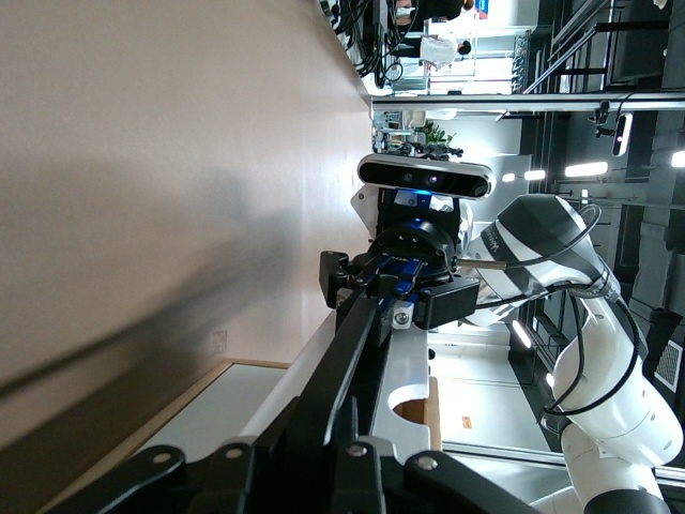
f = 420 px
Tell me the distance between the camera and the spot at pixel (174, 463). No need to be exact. 4 inches.
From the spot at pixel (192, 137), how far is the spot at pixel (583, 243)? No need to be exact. 16 inches.
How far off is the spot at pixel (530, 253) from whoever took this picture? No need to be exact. 18 inches.
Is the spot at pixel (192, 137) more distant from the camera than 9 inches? Yes.
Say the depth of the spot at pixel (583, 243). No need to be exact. 18 inches.
